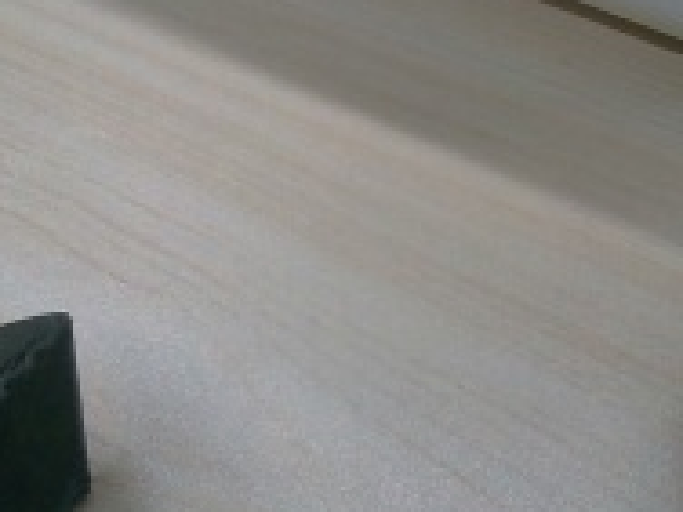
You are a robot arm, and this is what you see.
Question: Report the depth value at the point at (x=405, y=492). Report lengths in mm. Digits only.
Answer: 99

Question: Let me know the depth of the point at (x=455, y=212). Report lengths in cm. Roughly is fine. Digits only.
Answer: 12

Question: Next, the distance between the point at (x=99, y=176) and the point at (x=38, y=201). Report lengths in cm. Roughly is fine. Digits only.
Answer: 1

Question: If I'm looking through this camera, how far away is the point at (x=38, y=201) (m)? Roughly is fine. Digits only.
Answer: 0.13

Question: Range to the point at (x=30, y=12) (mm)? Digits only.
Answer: 154

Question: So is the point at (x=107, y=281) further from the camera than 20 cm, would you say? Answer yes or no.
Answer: No

